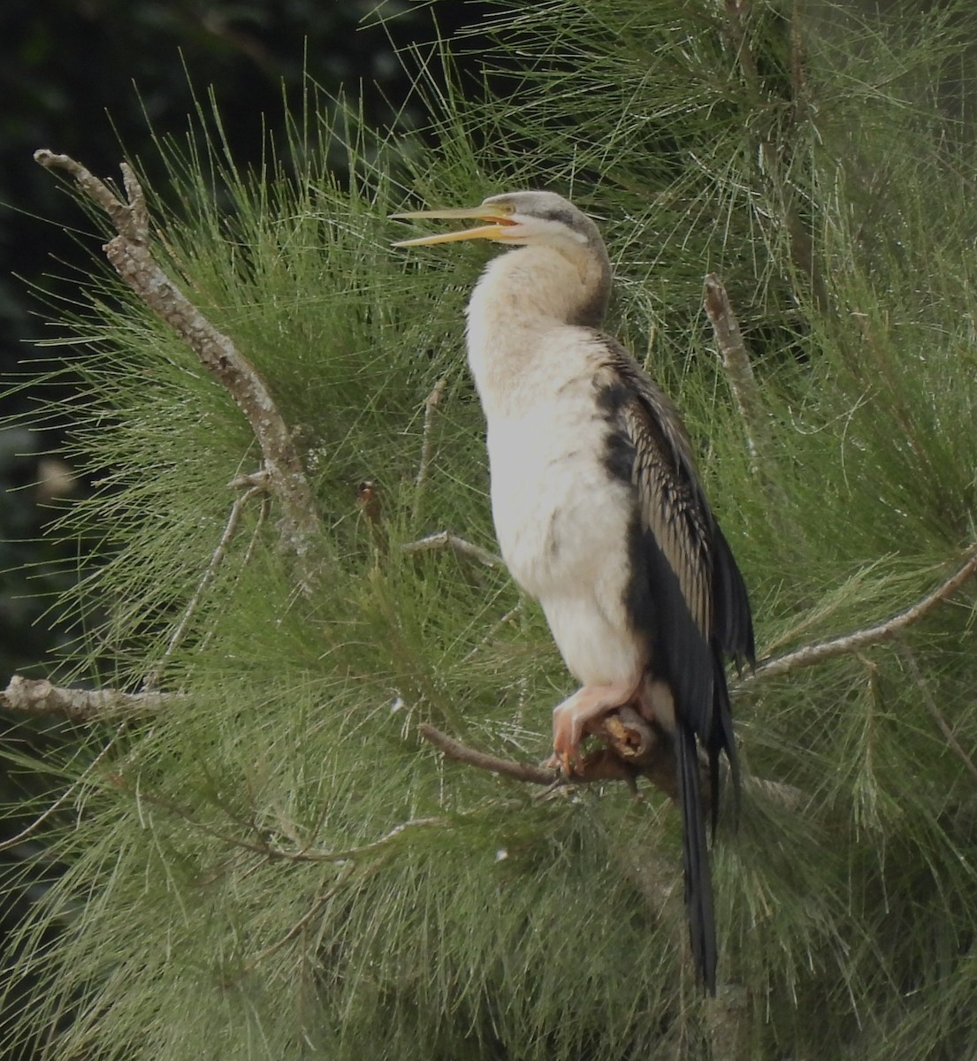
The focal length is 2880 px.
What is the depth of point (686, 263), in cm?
281.5
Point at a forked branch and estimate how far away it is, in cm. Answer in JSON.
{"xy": [206, 350], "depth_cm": 248.4}
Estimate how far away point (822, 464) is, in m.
2.353
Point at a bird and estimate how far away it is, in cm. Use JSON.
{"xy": [603, 509], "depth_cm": 240.8}
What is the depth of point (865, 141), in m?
2.790
